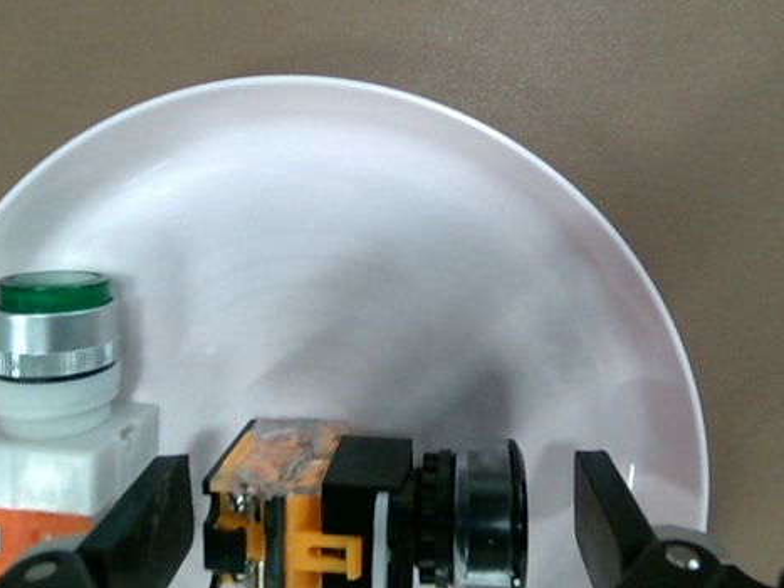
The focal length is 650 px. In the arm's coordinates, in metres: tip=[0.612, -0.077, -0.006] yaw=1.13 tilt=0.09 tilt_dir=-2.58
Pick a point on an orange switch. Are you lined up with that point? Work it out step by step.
Orange switch: pixel (363, 518)
Spot straight below the gripper: (382, 464)
Gap right in the picture: about 0.000 m
Gap up in the picture: about 0.003 m
Picture right, in the arm's axes = (cos(yaw), sin(yaw)) = (cos(1.13), sin(1.13)) = (0.427, 0.904)
Picture up, in the arm's axes = (-sin(yaw), cos(yaw)) = (-0.904, 0.427)
Move = gap right * picture right + gap up * picture up = 0.000 * (0.427, 0.904) + 0.003 * (-0.904, 0.427) = (-0.003, 0.001) m
Target = tip + move = (0.612, -0.077) + (-0.003, 0.001) = (0.609, -0.076) m
Distance to move = sqrt((-0.003)^2 + 0.001^2) = 0.003 m
Lined up (within 0.02 m)? 0.003 < 0.02, so yes
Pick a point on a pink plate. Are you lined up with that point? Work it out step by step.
Pink plate: pixel (386, 244)
Spot straight below the gripper: (382, 464)
Gap right in the picture: about 0.002 m
Gap up in the picture: about 0.056 m
Picture right, in the arm's axes = (cos(yaw), sin(yaw)) = (cos(1.13), sin(1.13)) = (0.427, 0.904)
Picture up, in the arm's axes = (-sin(yaw), cos(yaw)) = (-0.904, 0.427)
Move = gap right * picture right + gap up * picture up = 0.002 * (0.427, 0.904) + 0.056 * (-0.904, 0.427) = (-0.050, 0.026) m
Target = tip + move = (0.612, -0.077) + (-0.050, 0.026) = (0.562, -0.051) m
Distance to move = sqrt((-0.050)^2 + 0.026^2) = 0.056 m
Lined up (within 0.02 m)? 0.056 >= 0.02, so no
